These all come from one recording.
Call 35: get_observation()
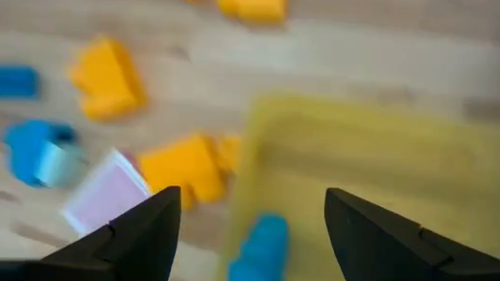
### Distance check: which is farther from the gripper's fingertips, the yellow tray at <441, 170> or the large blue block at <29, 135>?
large blue block

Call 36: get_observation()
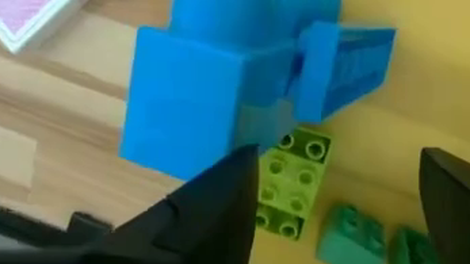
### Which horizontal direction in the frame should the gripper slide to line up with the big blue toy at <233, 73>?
left

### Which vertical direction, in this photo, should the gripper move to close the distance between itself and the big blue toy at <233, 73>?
up

